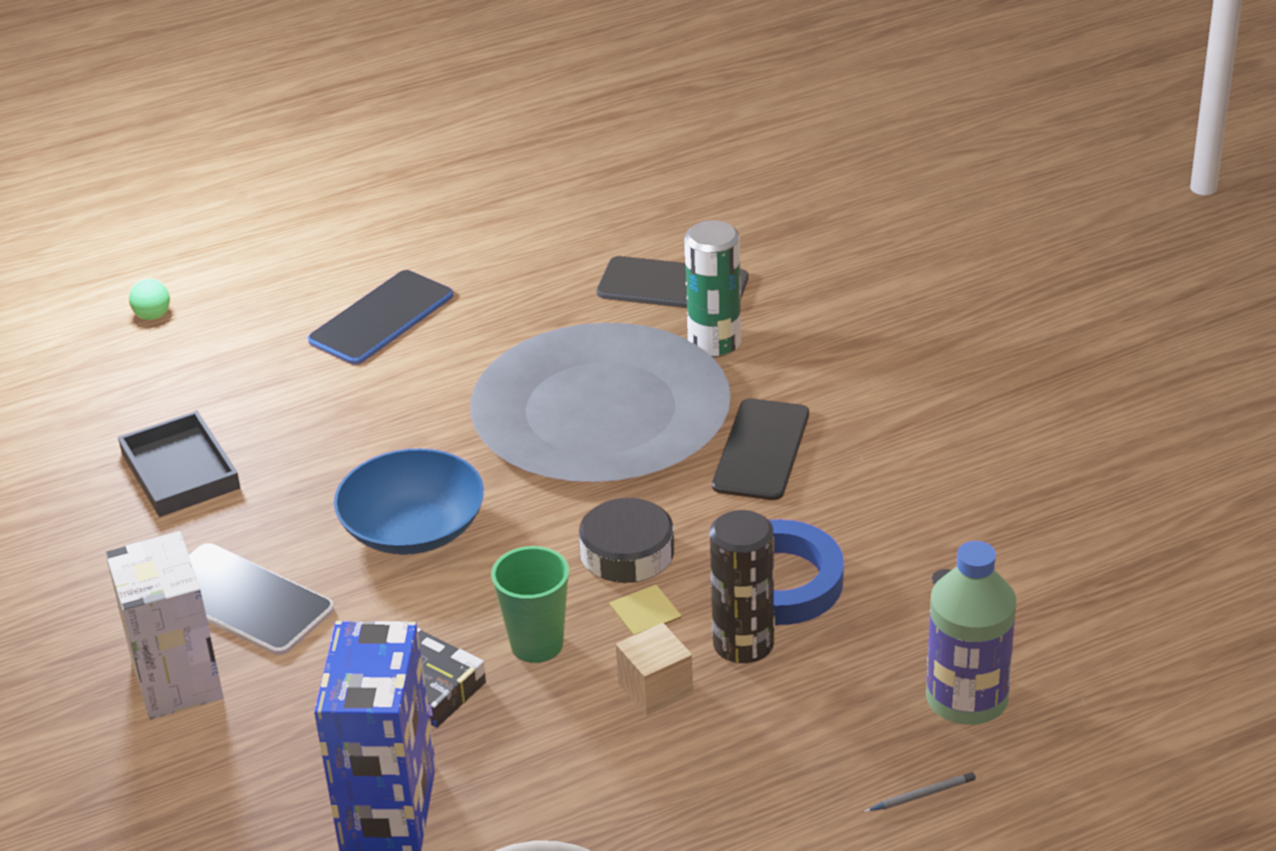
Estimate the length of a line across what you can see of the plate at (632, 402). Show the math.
Actual size ≈ 25.1 cm
Edge pixels: (471, 402), (729, 402)
Apparent size = 729 − 471 = 258 px
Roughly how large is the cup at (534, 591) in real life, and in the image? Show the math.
Actual size ≈ 9.8 cm
Edge pixels: (523, 547), (552, 657)
Apparent size = √((552 − 523)² + (657 − 547)²) = 114 px
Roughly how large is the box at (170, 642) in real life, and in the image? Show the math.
Actual size ≈ 14.7 cm
Edge pixels: (145, 542), (187, 709)
Apparent size = √((187 − 145)² + (709 − 542)²) = 172 px
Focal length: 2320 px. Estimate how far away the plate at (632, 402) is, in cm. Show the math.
Distance from the camera = focal length × actual size / apparent size = 2320 × 25.1 / 258 = 225.7 cm
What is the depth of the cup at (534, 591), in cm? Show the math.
Distance from the camera = focal length × actual size / apparent size = 2320 × 9.8 / 114 = 199.4 cm
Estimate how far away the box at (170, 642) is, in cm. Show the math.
Distance from the camera = focal length × actual size / apparent size = 2320 × 14.7 / 172 = 198.3 cm
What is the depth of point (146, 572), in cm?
190.4
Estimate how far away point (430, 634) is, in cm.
201.7
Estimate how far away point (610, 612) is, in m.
2.030
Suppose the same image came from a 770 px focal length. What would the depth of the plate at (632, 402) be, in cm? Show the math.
Distance from the camera = focal length × actual size / apparent size = 770 × 25.1 / 258 = 74.9 cm
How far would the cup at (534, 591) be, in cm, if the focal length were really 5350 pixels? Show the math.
Distance from the camera = focal length × actual size / apparent size = 5350 × 9.8 / 114 = 459.9 cm
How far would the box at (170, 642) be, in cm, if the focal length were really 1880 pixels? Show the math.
Distance from the camera = focal length × actual size / apparent size = 1880 × 14.7 / 172 = 160.7 cm
